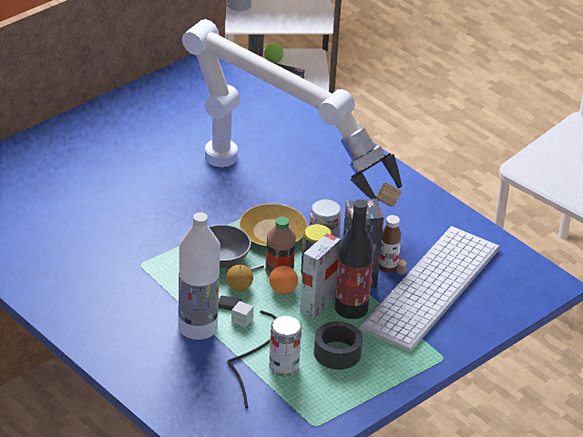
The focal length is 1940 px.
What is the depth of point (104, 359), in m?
4.213
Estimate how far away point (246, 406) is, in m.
4.116
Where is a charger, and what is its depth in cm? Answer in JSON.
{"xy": [228, 302], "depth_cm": 435.4}
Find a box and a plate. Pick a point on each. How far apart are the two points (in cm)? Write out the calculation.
Box: pixel (320, 275), depth ≈ 428.0 cm
Plate: pixel (265, 221), depth ≈ 460.2 cm
Offset across the image ≈ 17.2 cm
Depth offset = 460.2 − 428.0 = 32.2 cm
Total distance = √(offset across the image² + depth offset²) = √(17.2² + 32.2²) = 36.5 cm
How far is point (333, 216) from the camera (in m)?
4.446
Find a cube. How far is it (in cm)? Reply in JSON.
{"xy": [388, 194], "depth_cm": 452.6}
